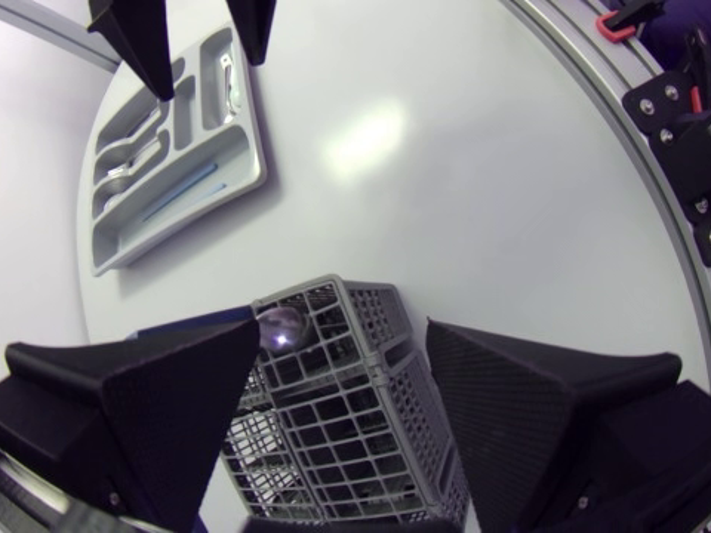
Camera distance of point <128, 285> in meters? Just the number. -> 0.457
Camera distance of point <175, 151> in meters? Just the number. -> 0.359
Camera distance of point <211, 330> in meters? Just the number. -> 0.082
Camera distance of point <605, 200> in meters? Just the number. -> 0.226
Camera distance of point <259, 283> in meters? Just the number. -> 0.351
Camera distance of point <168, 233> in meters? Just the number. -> 0.381
